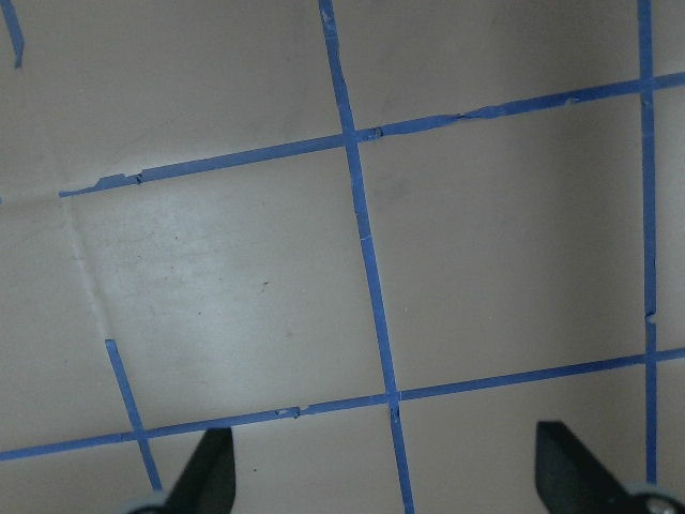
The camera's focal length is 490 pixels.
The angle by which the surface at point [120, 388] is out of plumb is 90°.
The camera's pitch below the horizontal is 74°.
